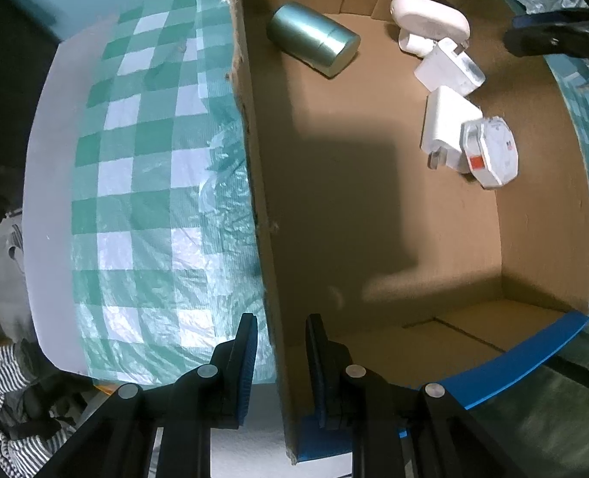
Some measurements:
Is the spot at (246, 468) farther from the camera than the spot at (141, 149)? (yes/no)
yes
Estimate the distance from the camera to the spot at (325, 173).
18.6 centimetres
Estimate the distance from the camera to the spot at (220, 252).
18.0 centimetres
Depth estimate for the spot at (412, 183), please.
19.3 centimetres
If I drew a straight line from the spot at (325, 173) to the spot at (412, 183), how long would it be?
7.2 centimetres
